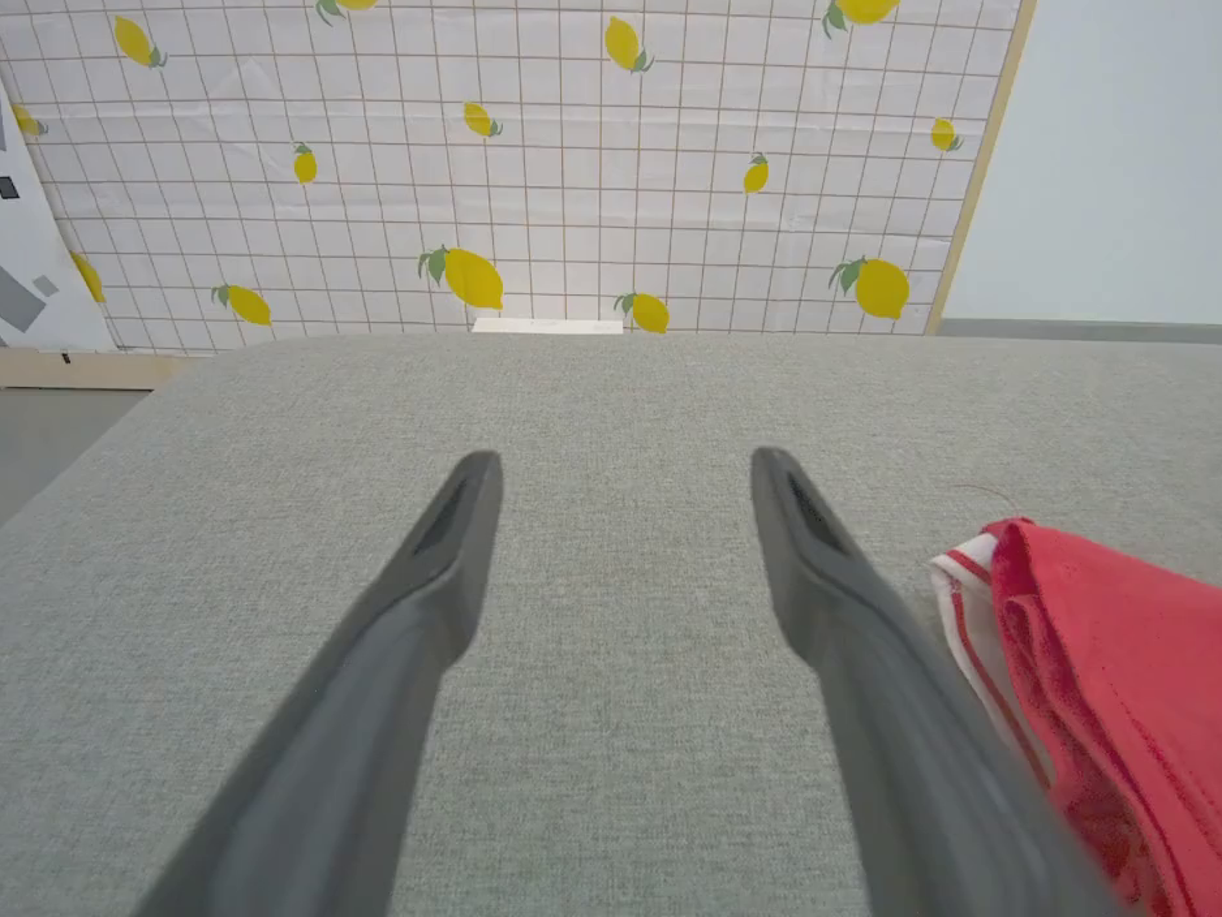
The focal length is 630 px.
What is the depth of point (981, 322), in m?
1.137
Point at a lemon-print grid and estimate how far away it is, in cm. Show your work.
Location: (593, 198)
Endpoints: (38, 166), (971, 166)
Apparent size = 971 - 38 = 933 px
True size ~ 124.9 cm
Depth = focal length * true size / apparent size = 630 * 124.9 / 933 = 84.3 cm
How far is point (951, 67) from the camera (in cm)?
76.2
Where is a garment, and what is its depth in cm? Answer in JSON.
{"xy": [1218, 713], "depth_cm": 15.5}
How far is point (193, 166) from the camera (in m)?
0.826
